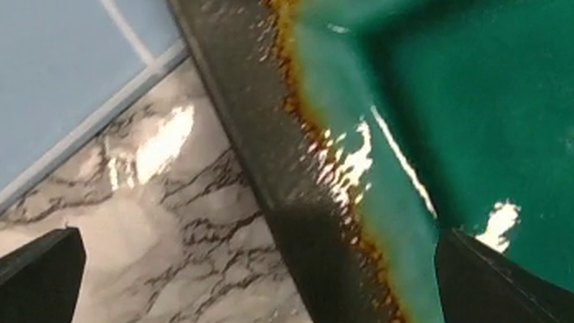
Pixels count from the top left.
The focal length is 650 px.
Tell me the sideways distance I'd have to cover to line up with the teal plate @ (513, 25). That's 71 millimetres to the right.
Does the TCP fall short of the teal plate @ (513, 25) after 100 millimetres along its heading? nope
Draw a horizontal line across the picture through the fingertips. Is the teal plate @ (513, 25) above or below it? The teal plate @ (513, 25) appears above the fingertips in the picture.
